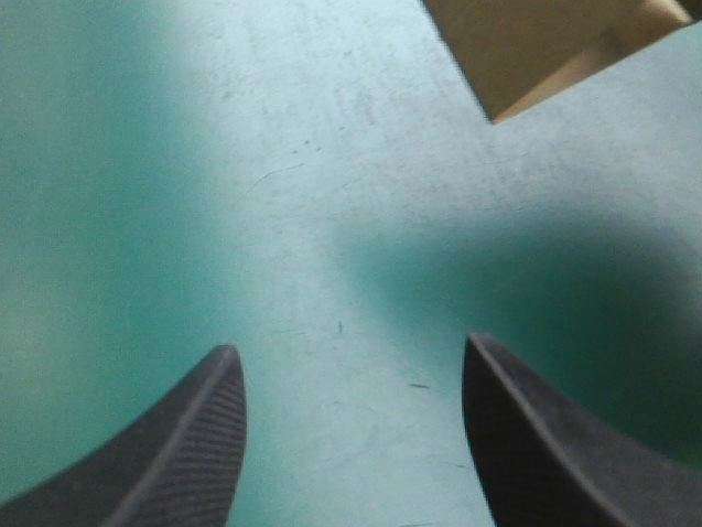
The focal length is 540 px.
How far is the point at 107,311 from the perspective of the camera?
297mm

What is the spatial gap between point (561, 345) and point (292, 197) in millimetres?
183

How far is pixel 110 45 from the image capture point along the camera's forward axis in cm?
43.5

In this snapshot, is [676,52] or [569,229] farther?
[676,52]

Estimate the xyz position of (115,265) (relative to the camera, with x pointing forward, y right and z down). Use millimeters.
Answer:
(315, -136, 1)

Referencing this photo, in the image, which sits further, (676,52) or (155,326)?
(676,52)

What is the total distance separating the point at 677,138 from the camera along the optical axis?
0.413 m

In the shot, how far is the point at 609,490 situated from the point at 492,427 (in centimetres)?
3.6

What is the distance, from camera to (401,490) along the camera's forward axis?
0.838 ft

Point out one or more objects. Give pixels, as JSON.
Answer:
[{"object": "box", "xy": [529, 53]}]

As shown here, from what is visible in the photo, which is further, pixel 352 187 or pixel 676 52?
pixel 676 52

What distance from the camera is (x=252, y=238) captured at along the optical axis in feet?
1.089

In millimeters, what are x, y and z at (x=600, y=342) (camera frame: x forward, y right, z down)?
(307, 137, 43)

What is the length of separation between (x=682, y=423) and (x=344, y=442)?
17.1cm

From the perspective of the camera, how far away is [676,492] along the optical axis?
6.4 centimetres

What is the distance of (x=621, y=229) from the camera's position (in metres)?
0.355

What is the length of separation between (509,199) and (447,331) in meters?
0.114

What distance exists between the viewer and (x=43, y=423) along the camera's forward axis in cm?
26.2
